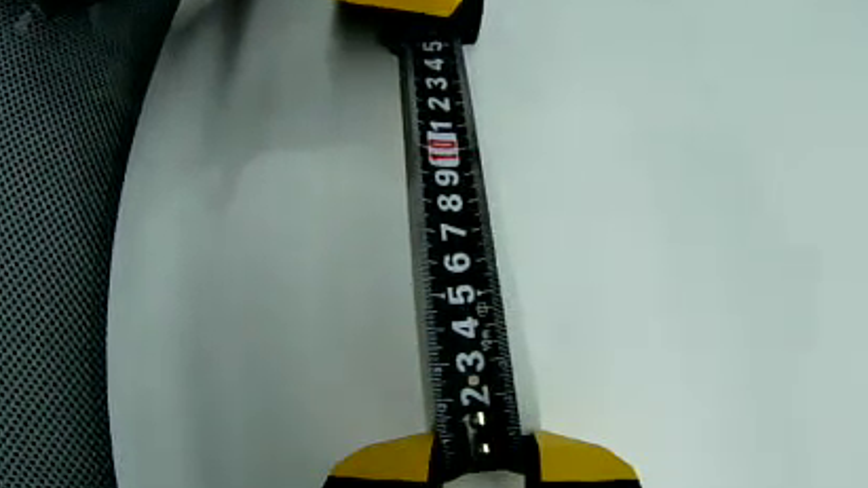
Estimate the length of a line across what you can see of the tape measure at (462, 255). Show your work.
Actual span ~ 2.2 cm
Opposite edges: (415, 262), (492, 251)
Span in pixels = sqrt((492 - 415)**2 + (262 - 251)**2) = 78 px
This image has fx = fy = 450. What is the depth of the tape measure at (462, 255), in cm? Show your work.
Distance from the camera = focal length * actual span / span in pixels = 450 * 2.2 / 78 = 12.7 cm
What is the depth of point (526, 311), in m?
0.139
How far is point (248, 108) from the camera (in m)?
0.173
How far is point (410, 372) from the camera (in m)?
0.133
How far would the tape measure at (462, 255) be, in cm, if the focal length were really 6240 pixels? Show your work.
Distance from the camera = focal length * actual span / span in pixels = 6240 * 2.2 / 78 = 176.0 cm
